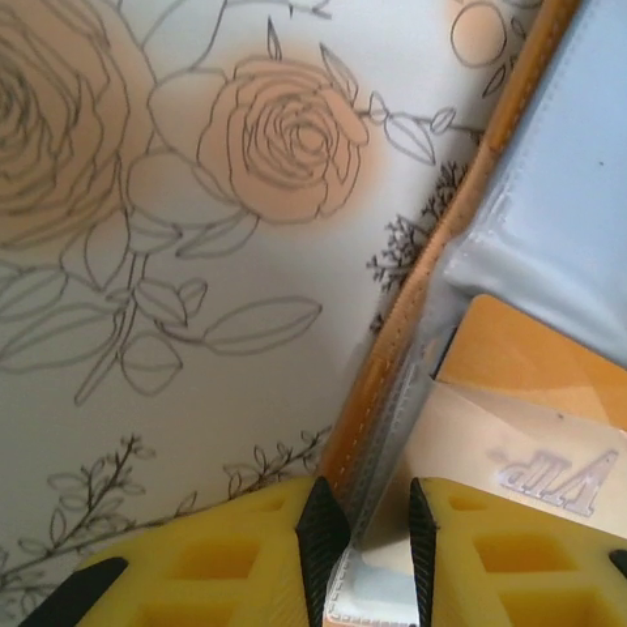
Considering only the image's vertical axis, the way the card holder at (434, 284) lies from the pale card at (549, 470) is up.
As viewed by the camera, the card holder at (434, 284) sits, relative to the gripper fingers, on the right.
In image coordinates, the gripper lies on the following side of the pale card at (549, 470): left.
